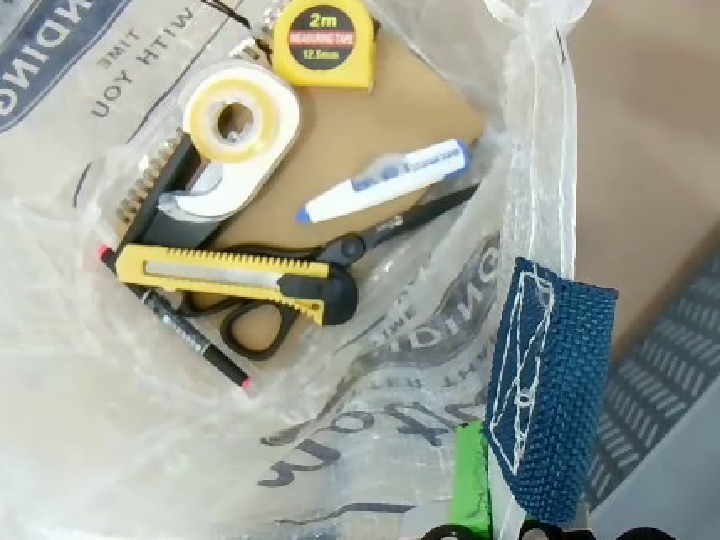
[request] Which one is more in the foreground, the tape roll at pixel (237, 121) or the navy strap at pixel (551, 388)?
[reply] the navy strap
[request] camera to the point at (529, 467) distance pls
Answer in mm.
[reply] 108 mm
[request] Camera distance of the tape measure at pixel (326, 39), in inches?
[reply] 13.3 in
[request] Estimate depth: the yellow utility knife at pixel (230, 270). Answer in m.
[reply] 0.329 m
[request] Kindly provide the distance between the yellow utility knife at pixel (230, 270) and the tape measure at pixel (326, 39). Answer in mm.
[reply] 143 mm
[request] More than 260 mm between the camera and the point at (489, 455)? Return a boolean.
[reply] false
